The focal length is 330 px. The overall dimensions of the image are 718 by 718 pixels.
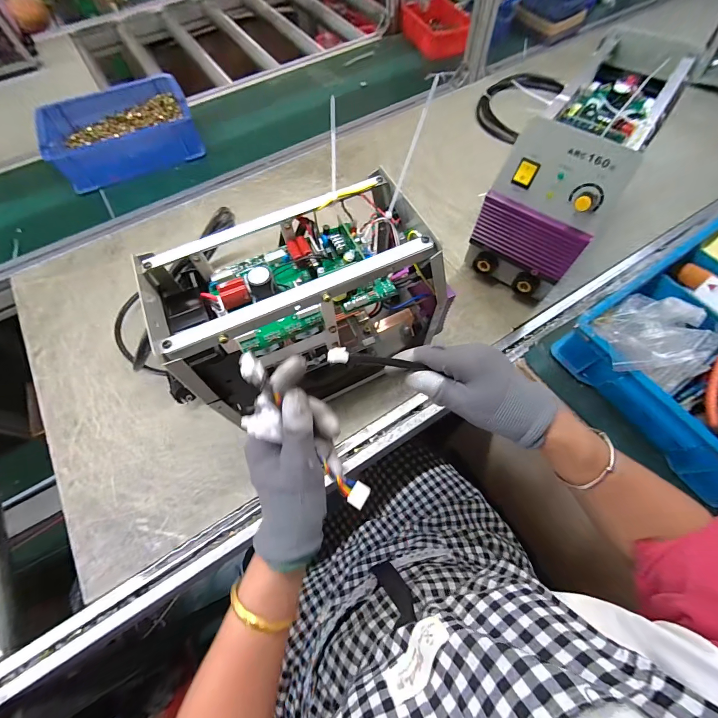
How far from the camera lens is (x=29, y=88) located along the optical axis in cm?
100.3

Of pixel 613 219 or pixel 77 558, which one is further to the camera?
pixel 613 219

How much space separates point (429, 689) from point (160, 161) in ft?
3.24

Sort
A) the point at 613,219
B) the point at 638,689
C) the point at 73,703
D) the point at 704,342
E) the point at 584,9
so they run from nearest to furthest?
the point at 638,689
the point at 704,342
the point at 73,703
the point at 613,219
the point at 584,9

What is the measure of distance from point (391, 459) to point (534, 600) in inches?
15.12

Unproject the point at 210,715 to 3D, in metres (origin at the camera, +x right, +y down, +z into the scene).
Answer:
(-0.114, 0.273, 0.248)

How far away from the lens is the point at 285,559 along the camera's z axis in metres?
0.26

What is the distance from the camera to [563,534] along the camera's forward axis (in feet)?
2.34

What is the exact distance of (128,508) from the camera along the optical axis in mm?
436

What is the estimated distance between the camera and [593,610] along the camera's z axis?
0.27 m

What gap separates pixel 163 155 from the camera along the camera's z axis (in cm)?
73.6

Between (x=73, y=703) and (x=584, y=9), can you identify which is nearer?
(x=73, y=703)

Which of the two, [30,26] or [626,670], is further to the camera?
[30,26]

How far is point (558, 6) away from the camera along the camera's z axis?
896 millimetres

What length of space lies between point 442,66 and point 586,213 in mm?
729

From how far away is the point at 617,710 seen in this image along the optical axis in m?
0.18

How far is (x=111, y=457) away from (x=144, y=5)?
1.55 metres

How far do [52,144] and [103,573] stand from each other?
0.84 metres

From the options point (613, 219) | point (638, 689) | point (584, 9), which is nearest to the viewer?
point (638, 689)

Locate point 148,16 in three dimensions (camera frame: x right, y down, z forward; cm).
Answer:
(-72.1, -117.7, 114.5)

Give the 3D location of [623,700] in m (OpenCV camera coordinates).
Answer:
(0.153, 0.197, 0.185)

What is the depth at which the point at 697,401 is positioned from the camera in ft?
1.32

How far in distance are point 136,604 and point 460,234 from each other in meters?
0.76
